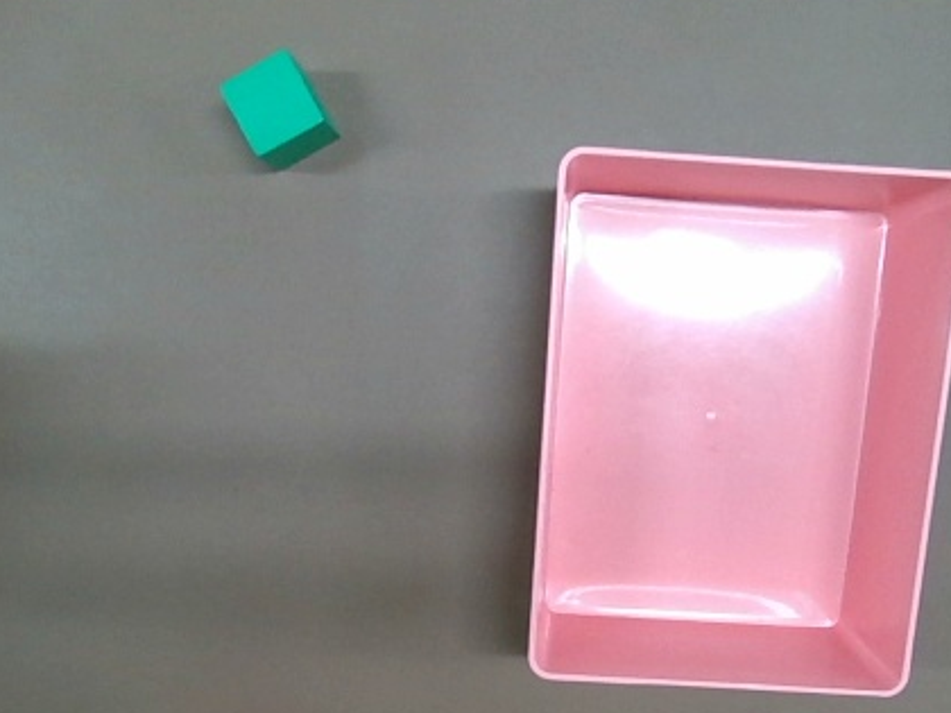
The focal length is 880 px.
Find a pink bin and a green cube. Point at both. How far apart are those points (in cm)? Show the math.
Pink bin: pixel (929, 426), depth ≈ 54.1 cm
Green cube: pixel (279, 105), depth ≈ 54.1 cm
Gap in the image plane ≈ 45.0 cm
Depth gap = 54.1 - 54.1 = 0.0 cm
Distance = √(gap in the image plane² + depth gap²) = √(45.0² + 0.0²) = 45.0 cm
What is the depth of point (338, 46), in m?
0.585
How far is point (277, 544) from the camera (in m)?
0.643
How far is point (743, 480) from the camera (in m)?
0.634
